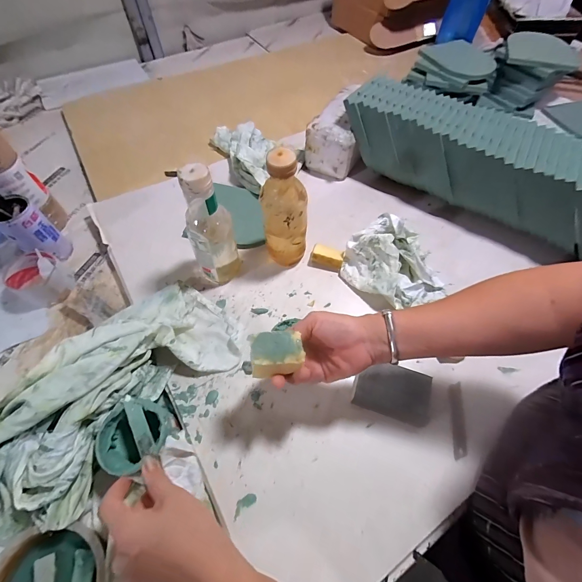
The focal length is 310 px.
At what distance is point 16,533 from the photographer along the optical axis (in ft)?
1.137

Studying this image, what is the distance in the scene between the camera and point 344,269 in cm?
53.6

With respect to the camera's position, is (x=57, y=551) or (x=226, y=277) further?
(x=226, y=277)

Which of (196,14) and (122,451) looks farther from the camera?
(196,14)

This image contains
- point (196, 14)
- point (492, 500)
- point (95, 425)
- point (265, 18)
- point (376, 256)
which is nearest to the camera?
point (492, 500)

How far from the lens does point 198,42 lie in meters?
1.100

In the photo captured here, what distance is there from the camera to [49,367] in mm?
388

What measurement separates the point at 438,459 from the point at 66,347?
1.656ft

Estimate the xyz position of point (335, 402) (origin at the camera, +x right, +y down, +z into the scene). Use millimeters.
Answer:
(63, 156, 429)

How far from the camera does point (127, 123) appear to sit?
2.577ft

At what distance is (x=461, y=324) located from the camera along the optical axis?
1.043 feet

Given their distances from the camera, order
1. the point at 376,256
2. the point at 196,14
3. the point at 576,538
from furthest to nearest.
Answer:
the point at 196,14 > the point at 376,256 > the point at 576,538

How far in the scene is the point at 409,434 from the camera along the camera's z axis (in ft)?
1.340

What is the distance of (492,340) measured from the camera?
0.304 metres

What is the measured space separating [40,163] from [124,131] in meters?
0.219

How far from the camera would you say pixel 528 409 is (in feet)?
1.182

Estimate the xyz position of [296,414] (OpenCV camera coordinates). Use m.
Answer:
(0.008, 0.170, 0.422)

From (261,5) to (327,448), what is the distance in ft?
4.816

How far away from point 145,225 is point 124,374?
333 mm

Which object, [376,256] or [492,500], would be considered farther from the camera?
[376,256]

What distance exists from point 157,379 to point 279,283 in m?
0.247

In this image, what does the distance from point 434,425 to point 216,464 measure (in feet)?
0.960

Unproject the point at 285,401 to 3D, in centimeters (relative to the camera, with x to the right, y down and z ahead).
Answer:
(-0.7, 15.6, 43.0)
